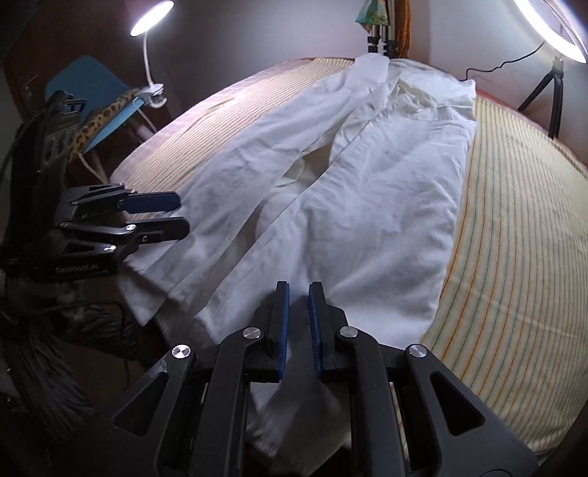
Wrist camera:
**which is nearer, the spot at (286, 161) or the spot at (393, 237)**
spot at (393, 237)

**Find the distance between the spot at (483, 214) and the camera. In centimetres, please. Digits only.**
13.7

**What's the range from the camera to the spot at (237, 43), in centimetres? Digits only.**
63.4

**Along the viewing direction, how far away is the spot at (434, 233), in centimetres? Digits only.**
12.4

